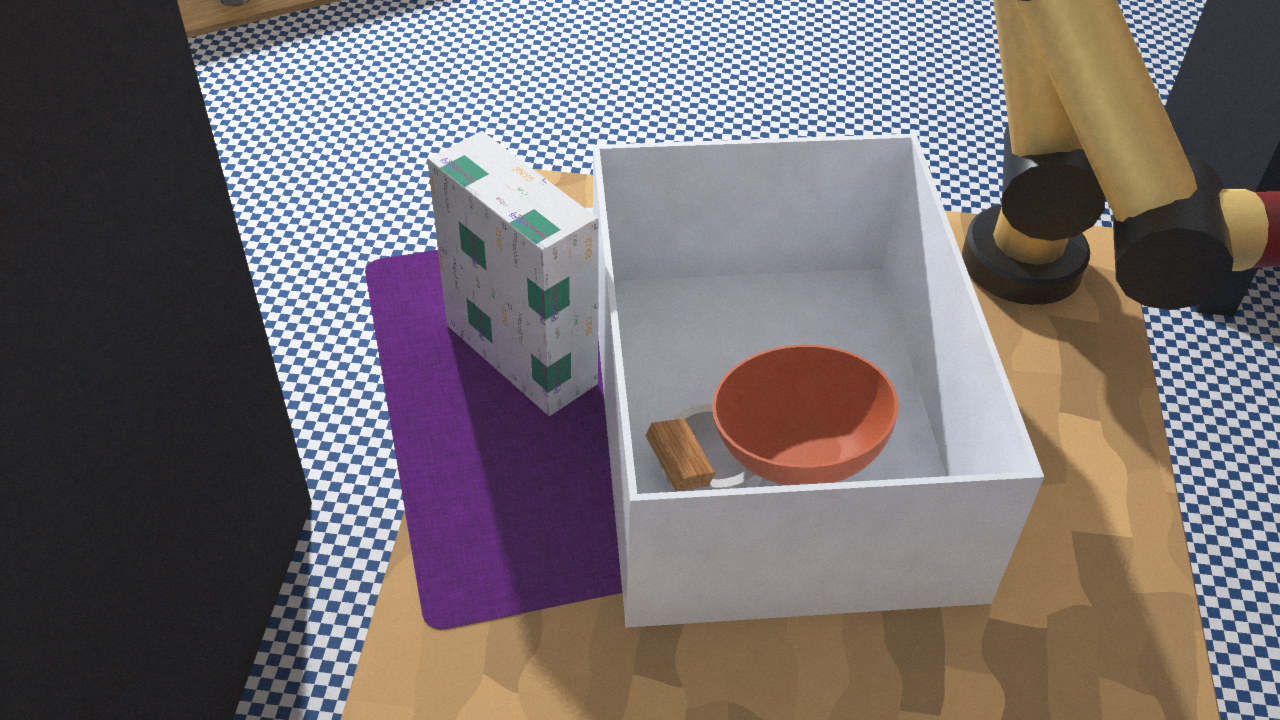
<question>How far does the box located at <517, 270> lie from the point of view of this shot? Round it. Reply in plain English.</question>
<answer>The box located at <517, 270> is at a depth of 109 centimetres.</answer>
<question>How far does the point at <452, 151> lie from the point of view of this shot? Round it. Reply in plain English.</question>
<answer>The point at <452, 151> is at a depth of 112 centimetres.</answer>
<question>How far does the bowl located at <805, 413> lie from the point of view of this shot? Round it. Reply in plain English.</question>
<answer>The bowl located at <805, 413> is at a depth of 116 centimetres.</answer>
